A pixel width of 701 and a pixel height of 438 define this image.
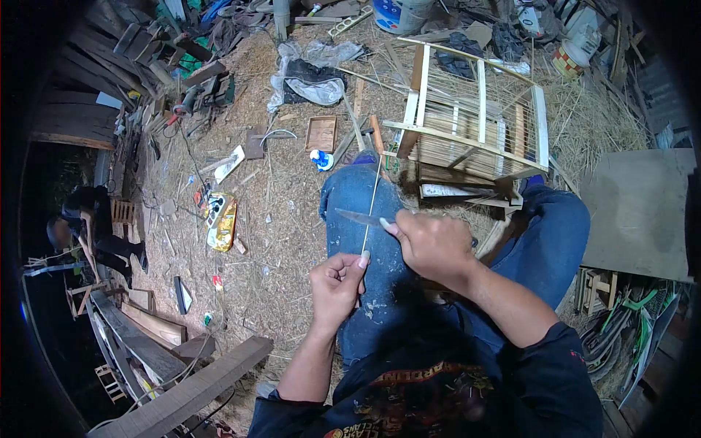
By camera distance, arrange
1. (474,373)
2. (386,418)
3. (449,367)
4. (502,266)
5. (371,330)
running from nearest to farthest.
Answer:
(386,418) < (474,373) < (449,367) < (371,330) < (502,266)

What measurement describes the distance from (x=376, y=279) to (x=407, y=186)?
1.659ft

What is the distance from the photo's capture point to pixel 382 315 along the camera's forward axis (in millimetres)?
366

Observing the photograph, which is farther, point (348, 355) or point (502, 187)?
point (502, 187)

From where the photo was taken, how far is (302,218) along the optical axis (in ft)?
2.89

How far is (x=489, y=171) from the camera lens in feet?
1.75

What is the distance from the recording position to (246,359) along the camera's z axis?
687 mm

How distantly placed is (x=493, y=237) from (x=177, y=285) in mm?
1752

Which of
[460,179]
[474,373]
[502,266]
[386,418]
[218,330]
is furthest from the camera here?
[218,330]

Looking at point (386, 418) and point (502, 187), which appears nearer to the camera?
point (386, 418)

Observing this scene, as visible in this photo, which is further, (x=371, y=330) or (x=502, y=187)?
(x=502, y=187)

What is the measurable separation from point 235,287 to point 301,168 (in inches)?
25.86

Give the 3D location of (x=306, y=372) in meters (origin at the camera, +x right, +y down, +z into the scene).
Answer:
(-0.089, 0.248, 0.313)

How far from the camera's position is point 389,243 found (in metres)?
0.34

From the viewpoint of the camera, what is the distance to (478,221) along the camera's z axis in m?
0.74

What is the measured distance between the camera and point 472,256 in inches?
11.49

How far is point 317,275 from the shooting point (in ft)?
1.02

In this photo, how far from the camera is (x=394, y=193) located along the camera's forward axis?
355 millimetres

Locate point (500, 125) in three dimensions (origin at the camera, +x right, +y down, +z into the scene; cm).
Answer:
(41.4, -29.3, 51.3)

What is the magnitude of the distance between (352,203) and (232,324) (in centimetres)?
106.1

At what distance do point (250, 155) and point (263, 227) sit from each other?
0.34m

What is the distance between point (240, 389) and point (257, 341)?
1.753 feet

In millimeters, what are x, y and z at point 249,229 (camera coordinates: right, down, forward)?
(-500, 18, 944)
